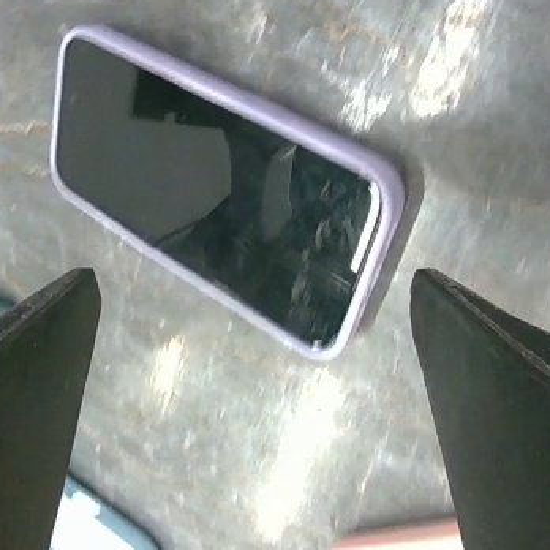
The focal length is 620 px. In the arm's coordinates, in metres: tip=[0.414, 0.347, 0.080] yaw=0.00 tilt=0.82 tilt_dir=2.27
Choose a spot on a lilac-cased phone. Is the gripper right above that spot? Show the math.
Lilac-cased phone: pixel (334, 147)
Where the gripper would land: (353, 226)
Offset right in the picture ≈ -0.008 m
Offset up in the picture ≈ 0.024 m
Picture right, in the arm's axes = (cos(yaw), sin(yaw)) = (cos(0.00), sin(0.00)) = (1.000, 0.000)
Picture up, in the arm's axes = (-sin(yaw), cos(yaw)) = (0.000, 1.000)
Move = offset right × picture right + offset up × picture up = -0.008 × (1.000, 0.000) + 0.024 × (0.000, 1.000) = (-0.008, 0.024) m
Goal = tip + move = (0.414, 0.347) + (-0.008, 0.024) = (0.406, 0.371) m
Length of the move = √((-0.008)² + 0.024²) = 0.025 m
Lined up (within 0.02 m)? 0.025 ≥ 0.02, so no
